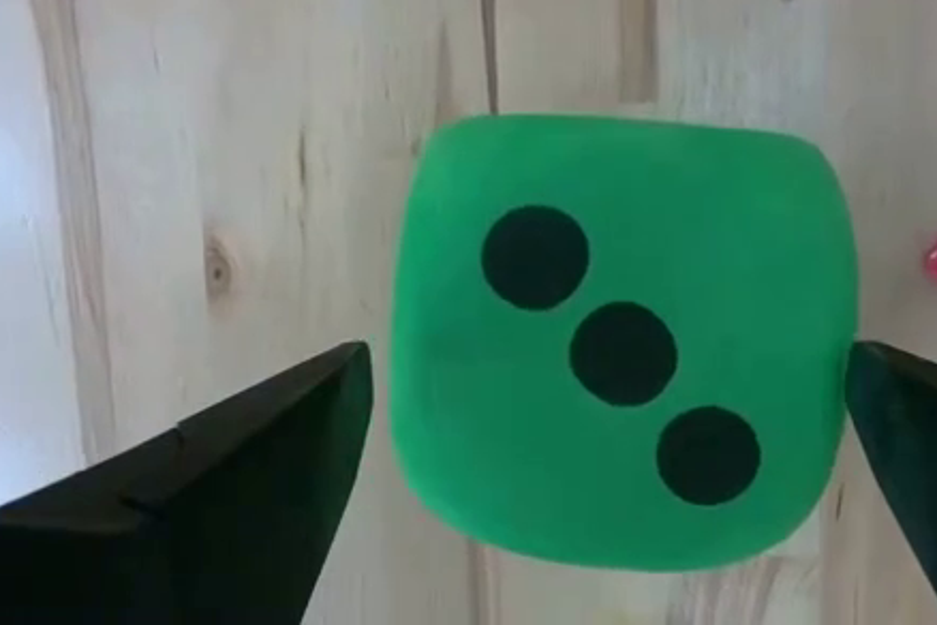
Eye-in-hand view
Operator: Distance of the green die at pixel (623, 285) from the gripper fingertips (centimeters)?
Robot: 1.3 centimeters
